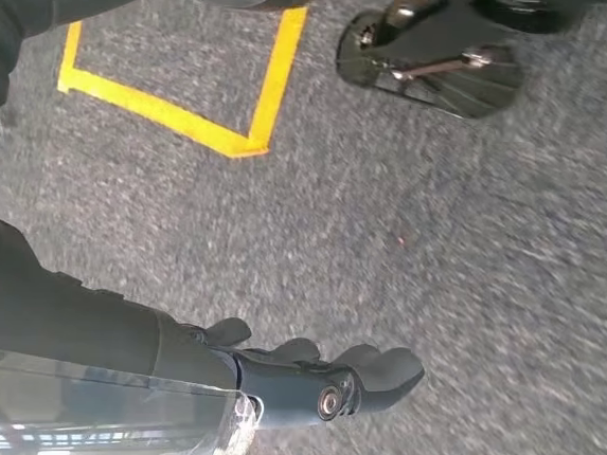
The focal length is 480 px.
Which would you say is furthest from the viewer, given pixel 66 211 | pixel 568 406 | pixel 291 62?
pixel 66 211

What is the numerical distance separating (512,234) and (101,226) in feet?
2.670

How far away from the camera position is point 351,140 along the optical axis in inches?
28.32

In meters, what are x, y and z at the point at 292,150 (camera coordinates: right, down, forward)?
(-0.017, -0.125, 0.771)

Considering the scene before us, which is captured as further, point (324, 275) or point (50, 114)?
point (50, 114)

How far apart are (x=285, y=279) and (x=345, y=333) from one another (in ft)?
0.433

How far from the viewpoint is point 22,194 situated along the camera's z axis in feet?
3.885

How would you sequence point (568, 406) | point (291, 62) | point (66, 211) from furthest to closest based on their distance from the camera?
point (66, 211)
point (291, 62)
point (568, 406)

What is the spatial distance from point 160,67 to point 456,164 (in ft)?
2.042

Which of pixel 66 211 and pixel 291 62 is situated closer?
pixel 291 62

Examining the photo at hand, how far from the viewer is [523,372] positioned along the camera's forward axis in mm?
587

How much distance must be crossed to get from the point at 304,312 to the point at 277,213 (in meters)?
0.168

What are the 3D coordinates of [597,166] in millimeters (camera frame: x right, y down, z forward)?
(345, -71, 552)

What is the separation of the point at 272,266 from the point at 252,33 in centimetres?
40.6

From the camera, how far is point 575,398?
1.828 feet

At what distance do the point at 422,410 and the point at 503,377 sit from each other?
0.394 ft

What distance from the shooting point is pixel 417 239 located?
661 mm

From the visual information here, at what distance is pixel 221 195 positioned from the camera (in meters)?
0.844

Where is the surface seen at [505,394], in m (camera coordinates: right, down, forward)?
(0.255, 0.210, 0.596)

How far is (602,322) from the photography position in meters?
0.546

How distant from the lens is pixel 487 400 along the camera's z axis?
23.89 inches

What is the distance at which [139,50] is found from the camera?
3.197 ft
